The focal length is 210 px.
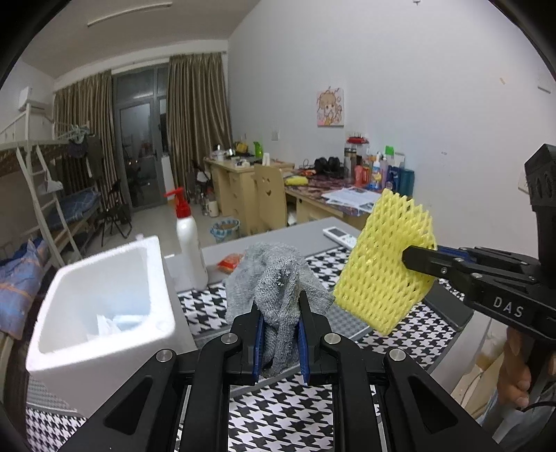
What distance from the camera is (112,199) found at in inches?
95.48

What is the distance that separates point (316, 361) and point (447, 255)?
0.12 meters

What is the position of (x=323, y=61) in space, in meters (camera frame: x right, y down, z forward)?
(0.340, -1.397, 1.197)

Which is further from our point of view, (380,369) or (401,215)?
(401,215)

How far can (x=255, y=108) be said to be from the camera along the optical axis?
7.773ft

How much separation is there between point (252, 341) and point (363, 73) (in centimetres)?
153.4

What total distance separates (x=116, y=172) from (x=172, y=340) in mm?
3975

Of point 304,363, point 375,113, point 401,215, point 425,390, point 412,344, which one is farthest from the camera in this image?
point 375,113

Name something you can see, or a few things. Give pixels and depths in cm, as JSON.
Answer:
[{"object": "houndstooth table cover", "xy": [285, 417], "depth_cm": 18.9}]

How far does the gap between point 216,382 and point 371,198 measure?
1.02m

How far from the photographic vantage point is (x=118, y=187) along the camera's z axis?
6.975 ft

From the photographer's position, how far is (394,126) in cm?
97.0

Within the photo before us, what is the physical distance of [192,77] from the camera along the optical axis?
2.62 meters

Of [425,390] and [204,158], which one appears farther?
[204,158]

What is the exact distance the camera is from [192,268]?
0.37m

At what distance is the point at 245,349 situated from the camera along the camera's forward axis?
7.5 cm

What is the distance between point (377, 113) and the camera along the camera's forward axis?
1.04 m

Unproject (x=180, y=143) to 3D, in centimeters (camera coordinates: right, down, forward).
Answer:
(-167.5, -165.8, 307.3)
